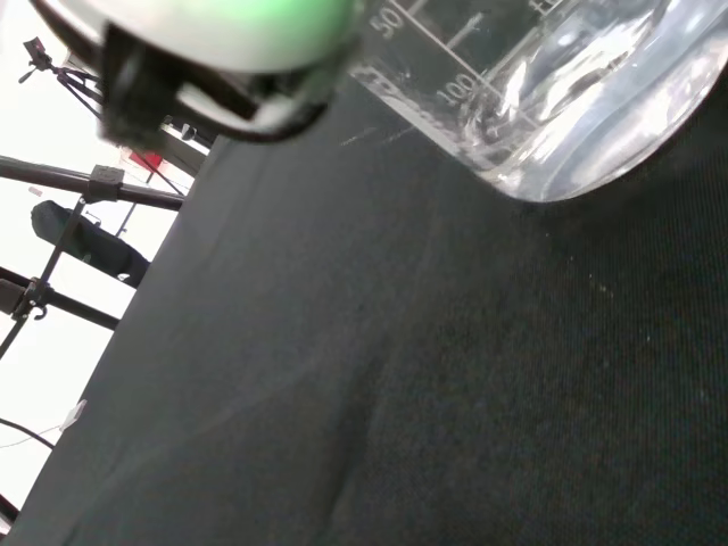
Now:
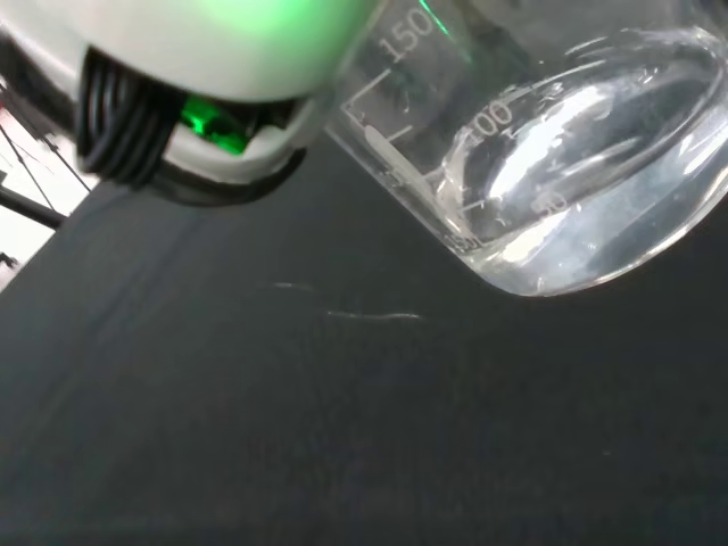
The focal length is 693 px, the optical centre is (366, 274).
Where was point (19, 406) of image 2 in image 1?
[151, 356]
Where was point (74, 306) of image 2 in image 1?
[190, 258]
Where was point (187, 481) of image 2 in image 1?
[272, 354]
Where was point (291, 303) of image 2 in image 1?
[356, 152]
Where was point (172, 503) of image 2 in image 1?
[261, 379]
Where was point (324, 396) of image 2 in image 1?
[390, 214]
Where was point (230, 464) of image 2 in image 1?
[308, 321]
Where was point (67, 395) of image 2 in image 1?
[184, 329]
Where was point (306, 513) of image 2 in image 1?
[378, 331]
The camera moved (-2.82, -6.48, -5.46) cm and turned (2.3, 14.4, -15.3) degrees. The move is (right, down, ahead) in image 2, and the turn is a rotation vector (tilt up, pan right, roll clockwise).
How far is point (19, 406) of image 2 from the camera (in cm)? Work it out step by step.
In image 1: (151, 356)
Lens distortion: small
Without the rotation = (151, 356) rotated by (-2.3, -14.4, 15.3) degrees = (-81, 303)
Shift in y = 303 − 406 = -103 px
Pixels from centre = 303 − 274 = 29 px
Depth = (focal length × move down − pixels from centre × move ahead) ÷ shift = (693 × (-6.48) − 29 × (-5.46)) ÷ (-103) = (-4490.64 − (-158.34)) ÷ (-103) = -4332.3 ÷ (-103) = 42.1 cm
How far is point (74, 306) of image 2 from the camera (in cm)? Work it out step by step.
In image 1: (190, 258)
Lens distortion: small
Without the rotation = (190, 258) rotated by (-2.3, -14.4, 15.3) degrees = (-2, 210)
Shift in y = 210 − 306 = -96 px
Pixels from centre = 210 − 274 = -64 px
Depth = (focal length × move down − pixels from centre × move ahead) ÷ shift = (693 × (-6.48) − (-64) × (-5.46)) ÷ (-96) = (-4490.64 − 349.44) ÷ (-96) = -4840.08 ÷ (-96) = 50.4 cm
